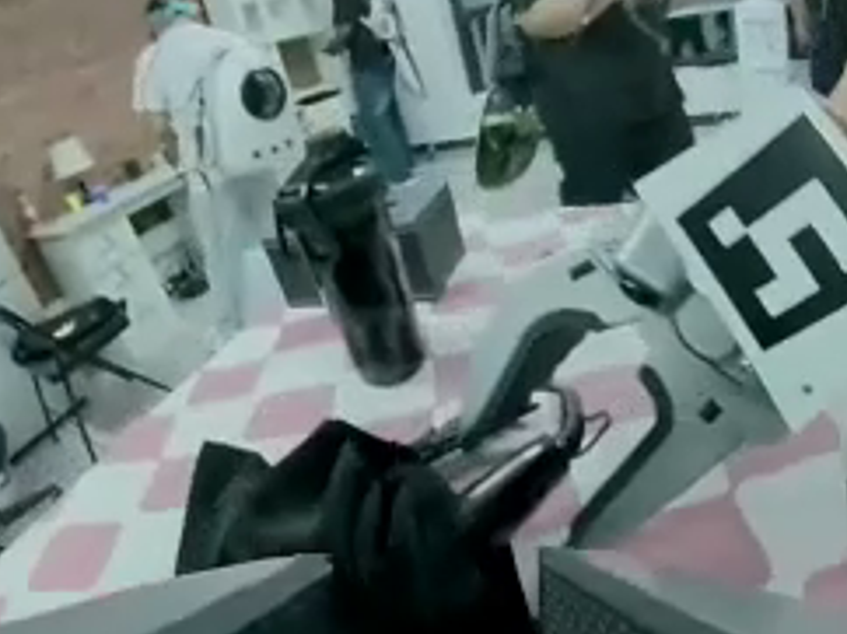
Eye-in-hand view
how wide would u say the black hair dryer is
[centimetres] A rough figure will do.
Around 7 cm across.
Sanity check: how long is the black hair dryer really, in centimetres? A rough figure will do.
21 cm or so.
